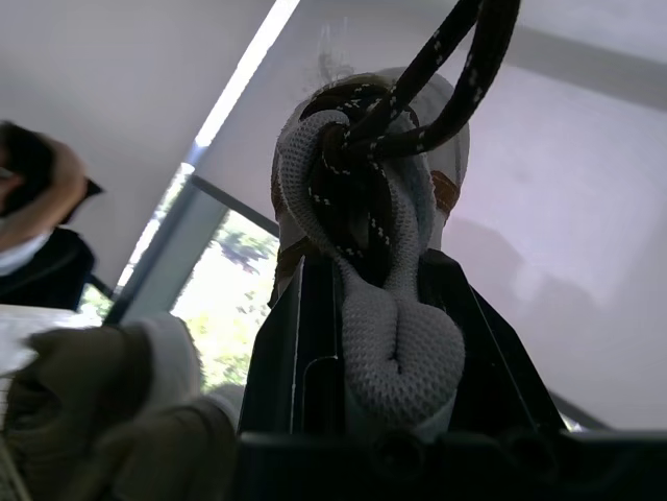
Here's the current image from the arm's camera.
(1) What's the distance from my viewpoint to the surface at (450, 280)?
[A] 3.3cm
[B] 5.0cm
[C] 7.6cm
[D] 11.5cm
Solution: [C]
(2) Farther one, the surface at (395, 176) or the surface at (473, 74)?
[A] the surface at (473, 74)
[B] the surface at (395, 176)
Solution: [B]
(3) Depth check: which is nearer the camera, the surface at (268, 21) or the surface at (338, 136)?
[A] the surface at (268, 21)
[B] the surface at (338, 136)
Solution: [B]
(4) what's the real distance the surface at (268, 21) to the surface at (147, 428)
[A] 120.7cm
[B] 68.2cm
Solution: [A]
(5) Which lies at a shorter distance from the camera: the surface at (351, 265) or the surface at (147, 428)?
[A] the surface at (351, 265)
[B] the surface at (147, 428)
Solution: [A]
